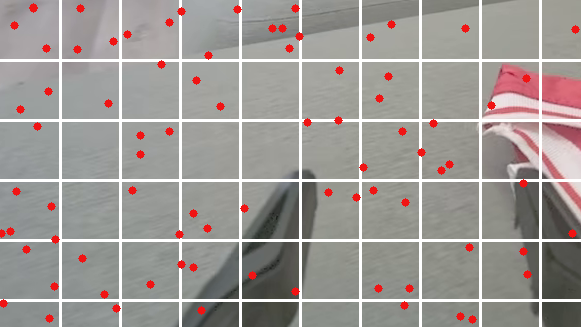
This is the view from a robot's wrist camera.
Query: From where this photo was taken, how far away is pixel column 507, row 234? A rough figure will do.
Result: 18 centimetres
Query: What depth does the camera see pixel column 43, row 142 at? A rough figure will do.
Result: 29 centimetres
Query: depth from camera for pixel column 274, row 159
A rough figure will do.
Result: 24 centimetres
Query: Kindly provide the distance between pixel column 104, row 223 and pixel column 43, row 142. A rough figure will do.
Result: 9 centimetres
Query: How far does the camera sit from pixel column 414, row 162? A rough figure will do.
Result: 22 centimetres
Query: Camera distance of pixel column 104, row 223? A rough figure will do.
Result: 22 centimetres
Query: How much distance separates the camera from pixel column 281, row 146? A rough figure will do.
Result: 25 centimetres
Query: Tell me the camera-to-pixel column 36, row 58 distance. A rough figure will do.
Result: 143 centimetres
